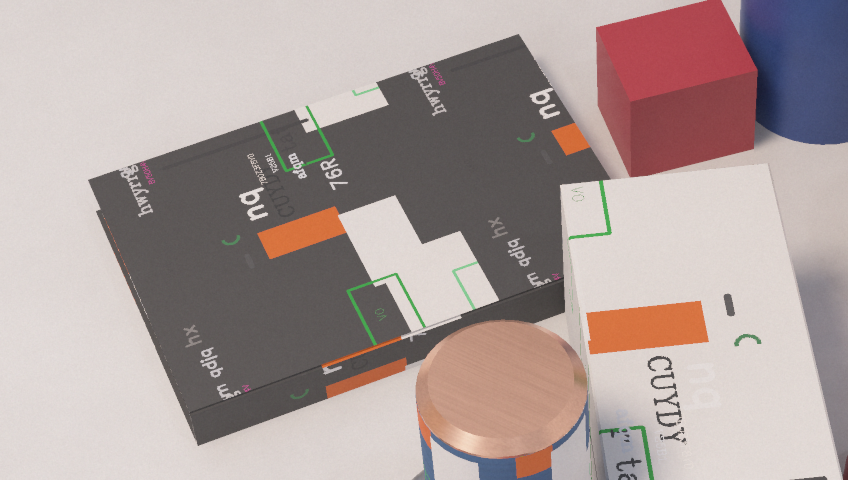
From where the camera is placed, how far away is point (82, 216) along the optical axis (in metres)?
0.999

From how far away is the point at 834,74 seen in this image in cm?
96.6

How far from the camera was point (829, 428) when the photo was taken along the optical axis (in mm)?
815

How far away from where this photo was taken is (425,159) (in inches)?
38.57

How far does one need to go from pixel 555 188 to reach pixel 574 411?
22.2cm

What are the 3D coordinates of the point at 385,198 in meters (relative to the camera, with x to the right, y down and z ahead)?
(-0.015, -0.016, 0.968)

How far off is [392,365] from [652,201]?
0.121 meters

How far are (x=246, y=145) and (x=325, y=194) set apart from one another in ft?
0.141

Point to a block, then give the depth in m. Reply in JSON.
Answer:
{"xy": [676, 88], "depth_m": 0.960}

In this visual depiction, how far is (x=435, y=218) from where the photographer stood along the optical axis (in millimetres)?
959

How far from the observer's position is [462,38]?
41.35 inches

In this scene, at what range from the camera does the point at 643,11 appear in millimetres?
1054

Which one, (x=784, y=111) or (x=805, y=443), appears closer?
(x=805, y=443)

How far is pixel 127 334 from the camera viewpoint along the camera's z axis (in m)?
0.957

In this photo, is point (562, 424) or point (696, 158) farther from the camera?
point (696, 158)

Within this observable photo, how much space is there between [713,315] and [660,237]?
39 millimetres

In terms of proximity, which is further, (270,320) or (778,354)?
(270,320)

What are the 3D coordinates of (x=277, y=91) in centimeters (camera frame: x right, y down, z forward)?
(-6.1, -6.2, 103.7)
